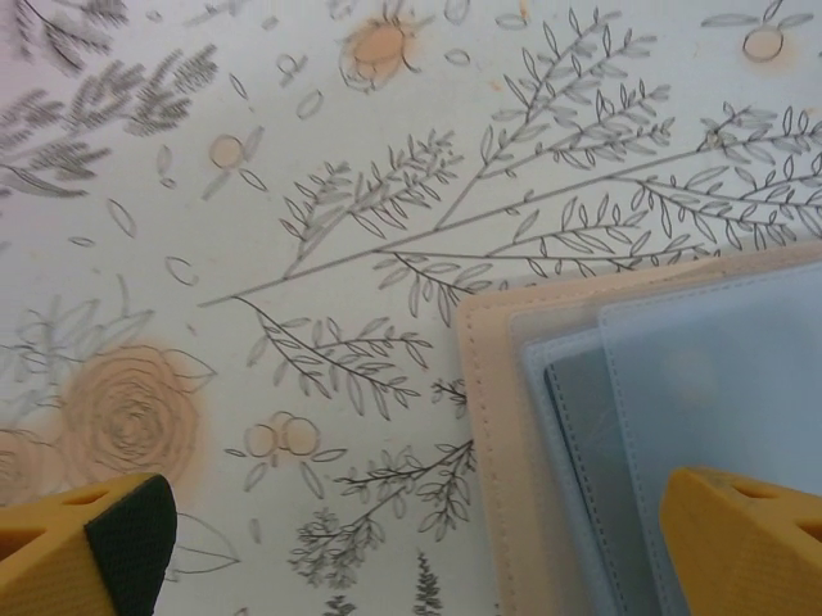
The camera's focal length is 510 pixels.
<question>Left of the end effector or right of it, where's the darker grey-blue card seen at column 604, row 449?</question>
<answer>right</answer>
<question>In gripper-forward terms, how far away is the darker grey-blue card seen at column 604, row 449 from the tips in centimeters?</question>
<answer>1.7</answer>
